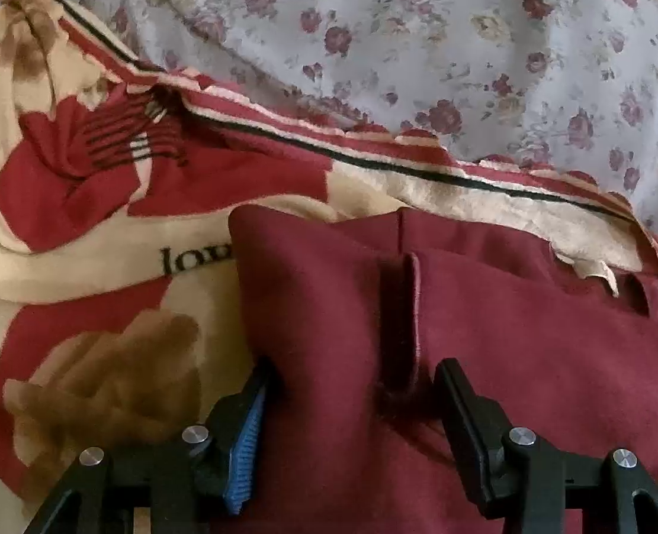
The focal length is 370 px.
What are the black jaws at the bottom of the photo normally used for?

Gripping and picking up objects

Can you tell if the pale floral bedsheet at 480,23 is more than 10 cm away from the camera? Return a boolean.

True

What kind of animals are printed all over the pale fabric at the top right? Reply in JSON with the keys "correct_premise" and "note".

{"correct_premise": false, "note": "The pale fabric at the top right is printed with flowers, not animals."}

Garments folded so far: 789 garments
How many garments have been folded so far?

So far, 789 garments have been folded.

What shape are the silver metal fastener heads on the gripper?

Round

